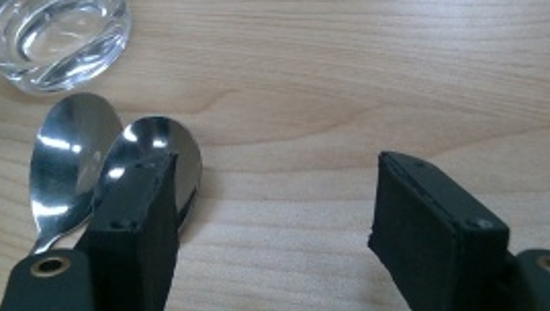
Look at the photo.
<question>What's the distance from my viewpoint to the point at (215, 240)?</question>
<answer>Around 140 millimeters</answer>
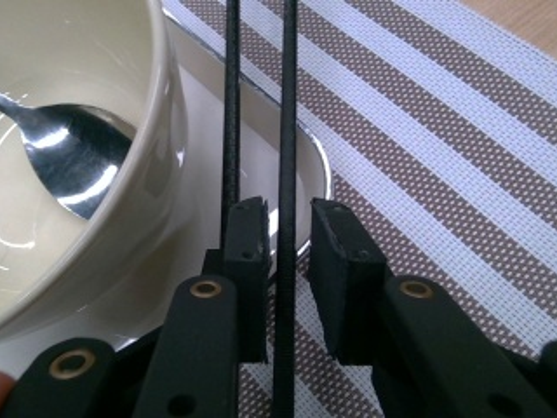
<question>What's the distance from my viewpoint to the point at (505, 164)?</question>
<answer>Around 131 millimeters</answer>
